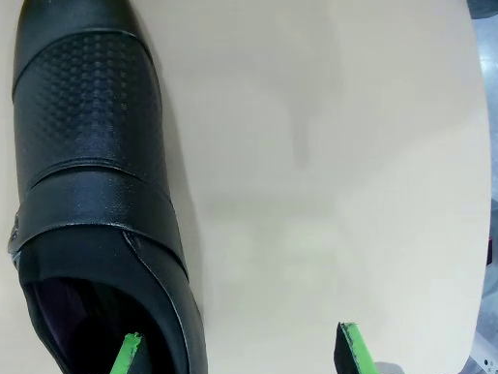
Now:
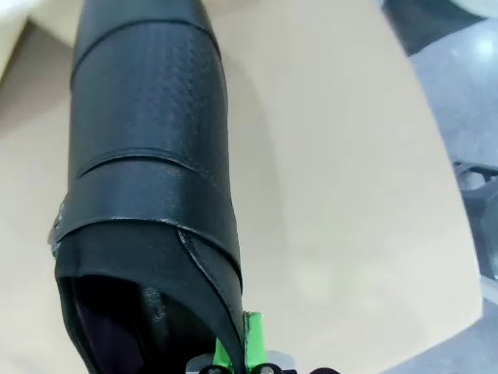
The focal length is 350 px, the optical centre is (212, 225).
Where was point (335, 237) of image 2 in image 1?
[339, 254]
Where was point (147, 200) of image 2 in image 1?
moved
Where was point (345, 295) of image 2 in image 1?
[329, 327]
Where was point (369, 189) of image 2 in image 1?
[400, 202]
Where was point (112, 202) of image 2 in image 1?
moved
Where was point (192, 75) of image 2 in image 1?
moved
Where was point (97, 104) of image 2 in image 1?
moved
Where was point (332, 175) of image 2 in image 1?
[360, 170]
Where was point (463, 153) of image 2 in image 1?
hidden
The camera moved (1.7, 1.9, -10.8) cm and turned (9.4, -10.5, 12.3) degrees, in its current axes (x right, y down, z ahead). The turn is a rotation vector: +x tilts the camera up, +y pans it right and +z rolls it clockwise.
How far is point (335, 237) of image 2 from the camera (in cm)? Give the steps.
Same point in image 1: (339, 254)
Lens distortion: too large to triangulate
Depth ~ 30.3 cm
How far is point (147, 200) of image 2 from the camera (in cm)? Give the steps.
Same point in image 1: it moved, so can't triangulate
Depth ~ 10.2 cm
